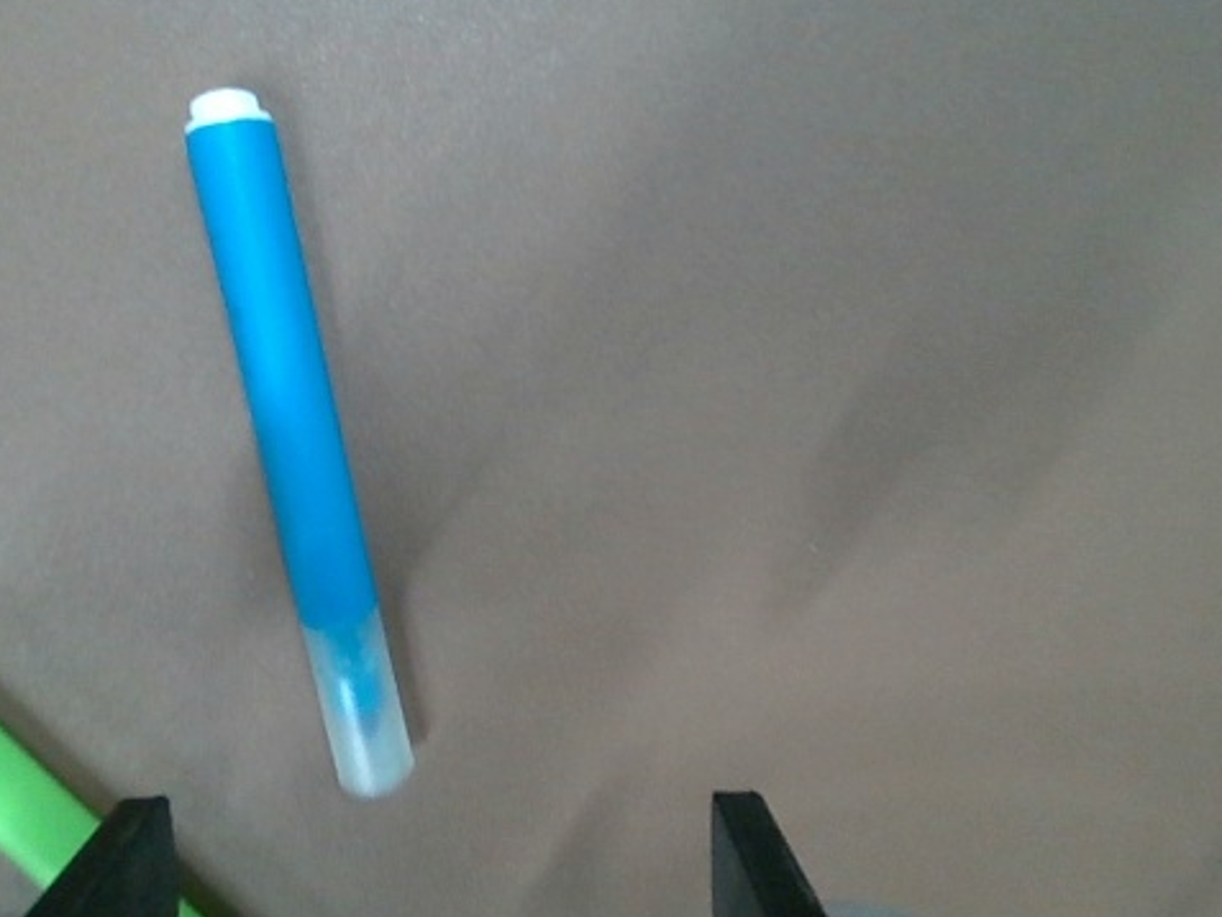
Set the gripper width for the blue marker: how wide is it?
1.5 cm
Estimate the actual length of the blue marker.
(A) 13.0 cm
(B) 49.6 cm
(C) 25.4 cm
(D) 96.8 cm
A
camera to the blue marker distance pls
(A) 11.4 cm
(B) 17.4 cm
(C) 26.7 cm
B
